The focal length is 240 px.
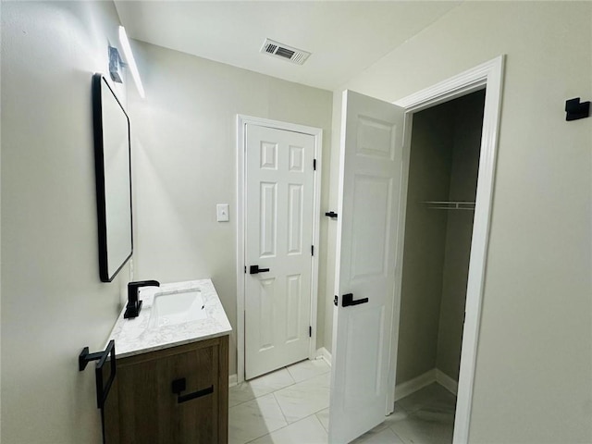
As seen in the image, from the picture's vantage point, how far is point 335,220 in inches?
90.7

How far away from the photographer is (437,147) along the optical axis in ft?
6.55

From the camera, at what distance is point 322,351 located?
2494 mm

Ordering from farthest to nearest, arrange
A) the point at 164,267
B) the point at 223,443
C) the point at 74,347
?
the point at 164,267 > the point at 223,443 > the point at 74,347

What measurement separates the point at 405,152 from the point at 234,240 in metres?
1.46

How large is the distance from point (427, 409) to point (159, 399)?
195 cm

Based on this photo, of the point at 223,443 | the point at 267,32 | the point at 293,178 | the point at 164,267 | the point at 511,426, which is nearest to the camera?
the point at 511,426

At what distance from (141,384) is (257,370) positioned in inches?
50.6

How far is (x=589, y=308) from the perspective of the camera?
857 mm

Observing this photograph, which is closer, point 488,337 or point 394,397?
point 488,337

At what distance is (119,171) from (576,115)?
6.42 feet

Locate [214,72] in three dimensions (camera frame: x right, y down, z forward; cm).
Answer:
(-62, -114, 184)

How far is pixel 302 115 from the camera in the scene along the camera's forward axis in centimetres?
218

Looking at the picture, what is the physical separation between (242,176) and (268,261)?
76cm

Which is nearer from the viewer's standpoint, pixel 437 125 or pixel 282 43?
pixel 282 43

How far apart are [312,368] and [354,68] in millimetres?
2670

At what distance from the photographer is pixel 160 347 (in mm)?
1095

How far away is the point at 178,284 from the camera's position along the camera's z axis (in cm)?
182

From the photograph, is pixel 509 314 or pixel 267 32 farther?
pixel 267 32

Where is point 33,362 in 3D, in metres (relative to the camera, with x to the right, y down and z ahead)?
(-0.58, 0.31, 0.54)

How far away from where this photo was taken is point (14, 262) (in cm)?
48

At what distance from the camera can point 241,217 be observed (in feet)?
6.57

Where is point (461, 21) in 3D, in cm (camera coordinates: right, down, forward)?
(84, -102, 124)
